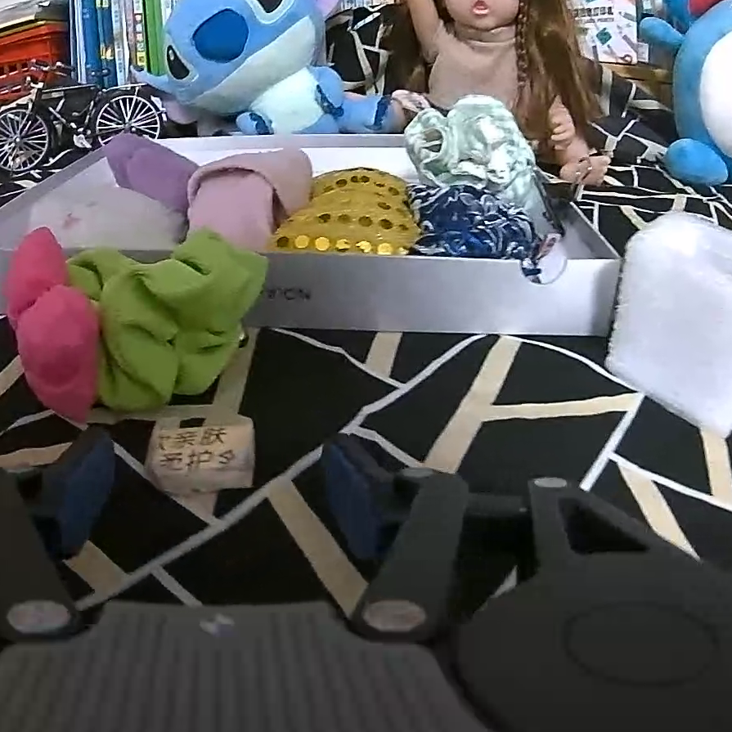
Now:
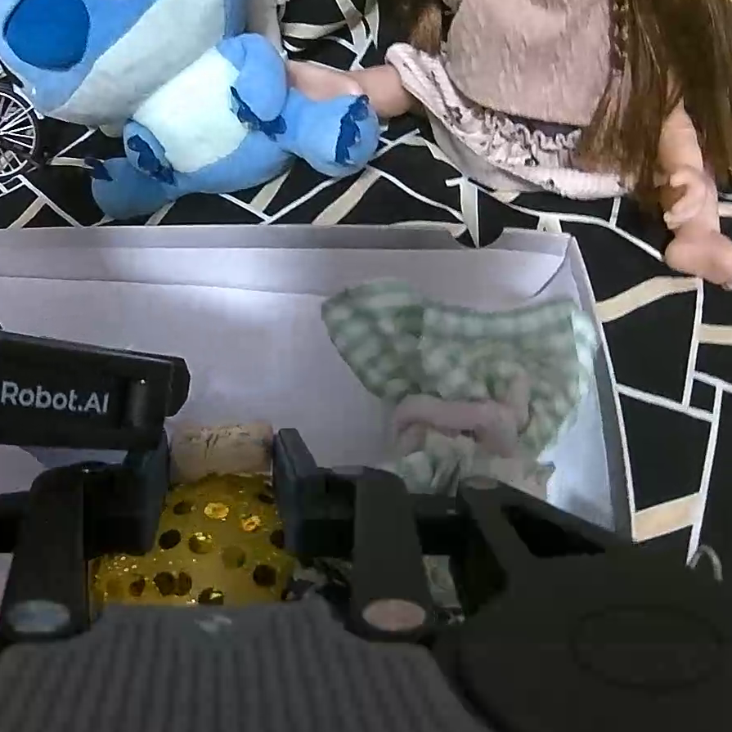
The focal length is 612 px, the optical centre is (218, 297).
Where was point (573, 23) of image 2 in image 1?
[497, 60]
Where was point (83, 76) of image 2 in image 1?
[236, 67]
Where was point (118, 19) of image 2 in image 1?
[263, 37]
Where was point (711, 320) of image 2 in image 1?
[588, 189]
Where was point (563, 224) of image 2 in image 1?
hidden
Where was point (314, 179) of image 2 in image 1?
hidden
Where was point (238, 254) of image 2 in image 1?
[331, 149]
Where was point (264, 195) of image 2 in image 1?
hidden
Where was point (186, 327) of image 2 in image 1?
hidden
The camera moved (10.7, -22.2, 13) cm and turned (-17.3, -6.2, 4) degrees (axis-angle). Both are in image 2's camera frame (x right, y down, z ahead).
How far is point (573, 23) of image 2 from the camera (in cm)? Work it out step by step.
Match in image 1: (497, 60)
Lens distortion: too large to triangulate
Depth ≈ 21.6 cm
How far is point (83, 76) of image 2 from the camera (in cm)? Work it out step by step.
Match in image 1: (236, 67)
Lens distortion: too large to triangulate
Depth ≈ 26.7 cm
